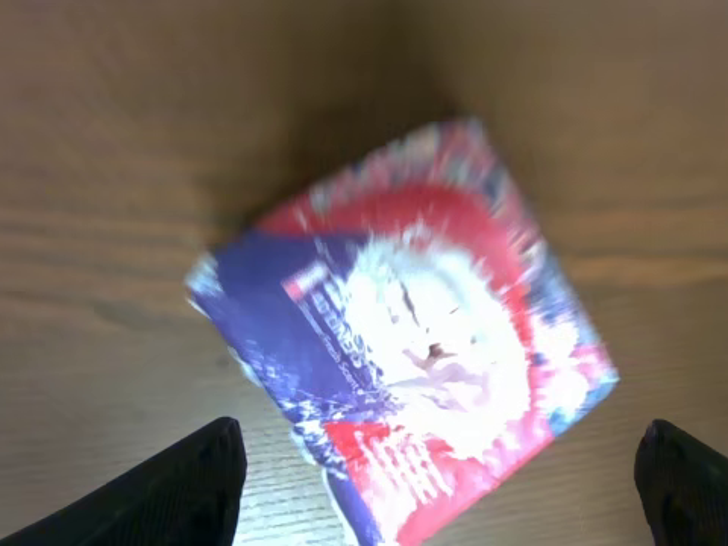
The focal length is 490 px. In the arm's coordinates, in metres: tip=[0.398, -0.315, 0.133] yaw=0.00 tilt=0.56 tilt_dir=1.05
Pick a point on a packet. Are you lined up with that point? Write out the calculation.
Packet: pixel (402, 349)
Where the gripper would land: (371, 380)
Offset right in the image ≈ 0.010 m
Offset up in the image ≈ 0.011 m
Image right, in the arm's axes = (cos(yaw), sin(yaw)) = (cos(0.00), sin(0.00)) = (1.000, 0.000)
Image up, in the arm's axes = (-sin(yaw), cos(yaw)) = (0.000, 1.000)
Move = offset right × image right + offset up × image up = 0.010 × (1.000, 0.000) + 0.011 × (0.000, 1.000) = (0.010, 0.011) m
Target = tip + move = (0.398, -0.315) + (0.010, 0.011) = (0.408, -0.304) m
Distance to move = √(0.010² + 0.011²) = 0.015 m
Lined up (within 0.02 m)? 0.015 < 0.02, so yes
